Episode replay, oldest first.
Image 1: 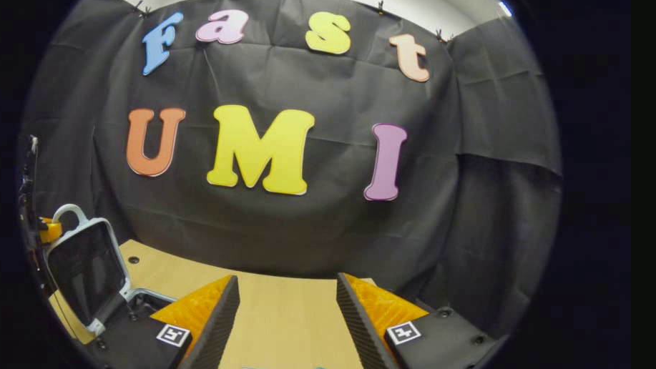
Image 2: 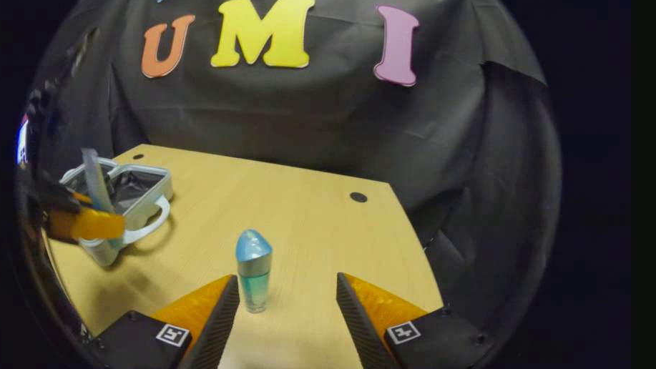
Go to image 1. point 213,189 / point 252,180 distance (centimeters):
15
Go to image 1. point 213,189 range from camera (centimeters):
71
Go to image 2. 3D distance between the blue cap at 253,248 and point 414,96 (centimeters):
73
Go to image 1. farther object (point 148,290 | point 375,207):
point 375,207
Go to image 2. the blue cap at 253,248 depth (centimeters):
21
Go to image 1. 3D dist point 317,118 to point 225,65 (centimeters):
43
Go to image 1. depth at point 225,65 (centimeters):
66
